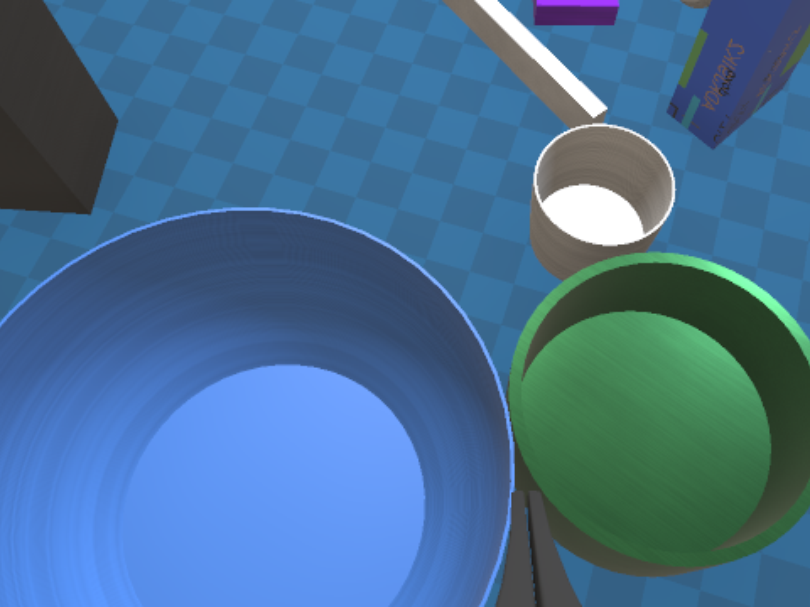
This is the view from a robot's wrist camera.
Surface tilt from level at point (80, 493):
57 deg
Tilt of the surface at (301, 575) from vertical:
90 deg
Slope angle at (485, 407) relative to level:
81 deg
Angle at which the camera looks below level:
66 deg
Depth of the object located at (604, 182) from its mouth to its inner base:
4.6 cm
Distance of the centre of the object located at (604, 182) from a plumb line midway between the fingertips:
16.5 cm
